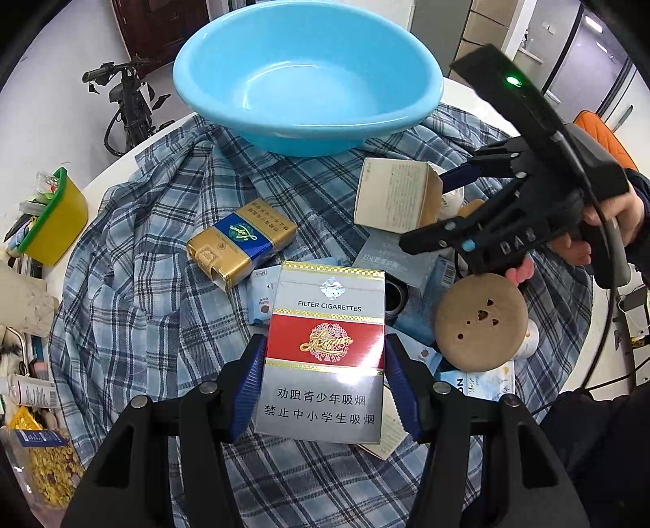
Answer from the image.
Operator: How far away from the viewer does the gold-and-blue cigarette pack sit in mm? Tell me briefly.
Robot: Looks like 181 mm.
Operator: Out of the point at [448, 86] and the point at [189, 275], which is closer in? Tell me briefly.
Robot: It looks like the point at [189, 275] is nearer.
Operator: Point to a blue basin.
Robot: [307, 77]
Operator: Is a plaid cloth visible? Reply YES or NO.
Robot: YES
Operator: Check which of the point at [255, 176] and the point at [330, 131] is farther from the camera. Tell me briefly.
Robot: the point at [255, 176]
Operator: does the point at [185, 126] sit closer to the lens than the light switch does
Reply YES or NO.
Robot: This image doesn't seem to have a light switch in it.
